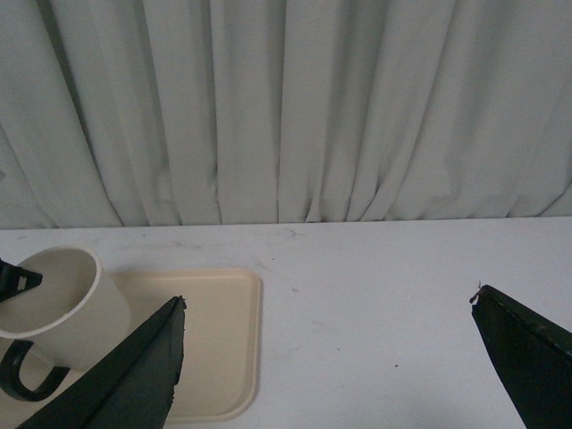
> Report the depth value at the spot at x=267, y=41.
About 45.5cm from the camera.
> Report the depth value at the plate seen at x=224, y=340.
About 41.1cm from the camera.
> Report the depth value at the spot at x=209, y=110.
About 49.6cm from the camera.
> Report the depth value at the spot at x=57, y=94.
About 47.6cm from the camera.
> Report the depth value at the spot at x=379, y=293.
About 48.2cm from the camera.
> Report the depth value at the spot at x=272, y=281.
About 50.4cm from the camera.
